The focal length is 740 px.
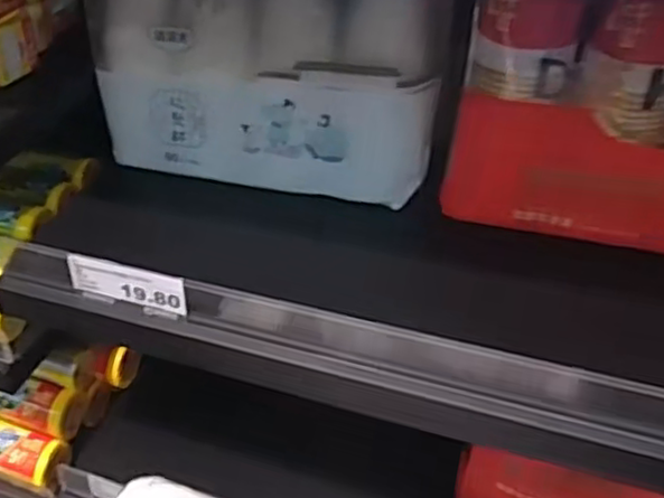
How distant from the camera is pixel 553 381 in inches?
24.69

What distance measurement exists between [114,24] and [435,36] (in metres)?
0.257

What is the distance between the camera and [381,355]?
0.636 m

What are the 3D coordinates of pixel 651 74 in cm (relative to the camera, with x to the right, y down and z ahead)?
(19.4, -11.1, 51.4)

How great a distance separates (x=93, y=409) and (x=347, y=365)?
13.18 inches

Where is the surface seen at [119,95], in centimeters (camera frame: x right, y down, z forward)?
(-19.0, -13.6, 62.7)

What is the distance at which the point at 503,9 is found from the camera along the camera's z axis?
1.723ft

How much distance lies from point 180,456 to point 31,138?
66.2 centimetres

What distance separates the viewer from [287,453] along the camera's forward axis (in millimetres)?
1257

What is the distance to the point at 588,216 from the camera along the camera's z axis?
0.602 metres

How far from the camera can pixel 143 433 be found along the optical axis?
1152 mm

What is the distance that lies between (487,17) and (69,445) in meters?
0.582

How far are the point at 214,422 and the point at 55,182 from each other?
25.49 inches

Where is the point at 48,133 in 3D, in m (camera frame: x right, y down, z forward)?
(-0.286, -0.116, 0.700)

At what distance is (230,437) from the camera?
122.4cm

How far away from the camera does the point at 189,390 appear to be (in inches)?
46.73

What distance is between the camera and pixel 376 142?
595mm

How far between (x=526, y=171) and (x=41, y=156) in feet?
1.463
